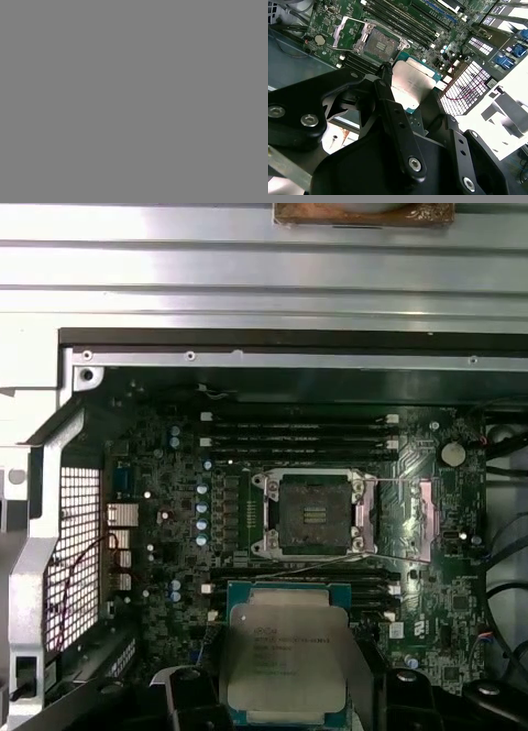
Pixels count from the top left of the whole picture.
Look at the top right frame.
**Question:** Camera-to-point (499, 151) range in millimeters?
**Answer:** 519 mm

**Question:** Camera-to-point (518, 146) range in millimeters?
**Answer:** 504 mm

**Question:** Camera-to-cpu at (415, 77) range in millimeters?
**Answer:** 147 mm

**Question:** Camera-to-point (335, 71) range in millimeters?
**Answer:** 100 mm

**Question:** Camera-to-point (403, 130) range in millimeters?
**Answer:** 75 mm

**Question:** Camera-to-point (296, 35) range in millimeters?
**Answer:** 344 mm

